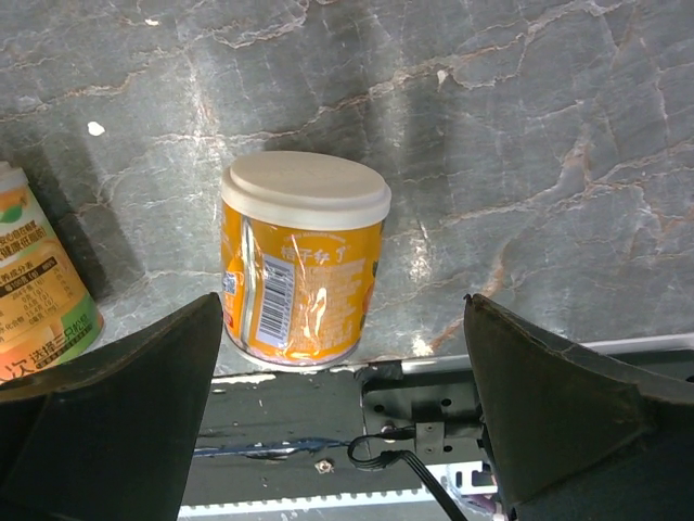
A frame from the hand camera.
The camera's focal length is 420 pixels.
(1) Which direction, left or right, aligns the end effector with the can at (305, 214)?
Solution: Should be left.
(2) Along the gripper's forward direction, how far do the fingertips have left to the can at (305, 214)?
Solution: 2.0 cm in the pointing direction.
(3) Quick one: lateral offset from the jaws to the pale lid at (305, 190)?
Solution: About 1.2 cm to the left.
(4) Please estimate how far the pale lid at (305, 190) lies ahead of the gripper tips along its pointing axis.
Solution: 3.0 cm or so.
